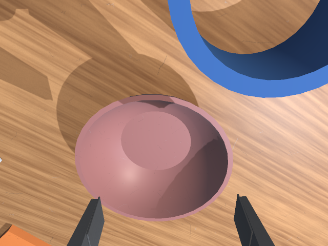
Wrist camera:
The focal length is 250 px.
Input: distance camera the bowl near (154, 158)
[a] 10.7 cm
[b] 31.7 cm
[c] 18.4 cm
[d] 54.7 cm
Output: [c] 18.4 cm
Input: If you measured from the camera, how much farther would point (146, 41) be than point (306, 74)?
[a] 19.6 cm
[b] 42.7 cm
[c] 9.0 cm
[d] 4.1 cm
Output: [d] 4.1 cm
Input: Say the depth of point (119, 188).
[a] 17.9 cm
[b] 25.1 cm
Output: [a] 17.9 cm
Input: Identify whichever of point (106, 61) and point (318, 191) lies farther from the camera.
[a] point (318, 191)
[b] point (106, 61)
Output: [a] point (318, 191)
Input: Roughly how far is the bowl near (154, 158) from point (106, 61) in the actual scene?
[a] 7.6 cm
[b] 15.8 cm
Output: [a] 7.6 cm
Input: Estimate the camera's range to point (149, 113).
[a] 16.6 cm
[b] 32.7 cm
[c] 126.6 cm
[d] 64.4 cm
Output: [a] 16.6 cm
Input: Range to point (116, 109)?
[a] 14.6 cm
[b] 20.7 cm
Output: [a] 14.6 cm
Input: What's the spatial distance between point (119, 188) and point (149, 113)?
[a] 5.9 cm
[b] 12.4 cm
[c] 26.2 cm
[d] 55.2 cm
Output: [a] 5.9 cm
